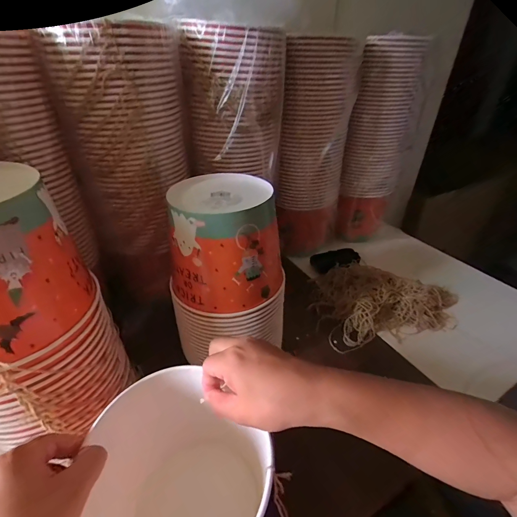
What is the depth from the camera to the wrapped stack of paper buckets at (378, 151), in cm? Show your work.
Edge pixels: (398, 33), (353, 242)
Real size across the line of sight ≈ 44.3 cm
Apparent size = sqrt((398 - 353)^2 + (242 - 33)^2) = 214 px
Focal length ≈ 300 px
Distance from the camera = focal length * real size / apparent size = 300 * 44.3 / 214 = 62.1 cm
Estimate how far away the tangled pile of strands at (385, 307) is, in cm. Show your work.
Edge pixels: (321, 317), (447, 289)
Real size across the line of sight ≈ 24.4 cm
Apparent size = sqrt((447 - 321)^2 + (317 - 289)^2) = 129 px
Distance from the camera = focal length * real size / apparent size = 300 * 24.4 / 129 = 56.7 cm
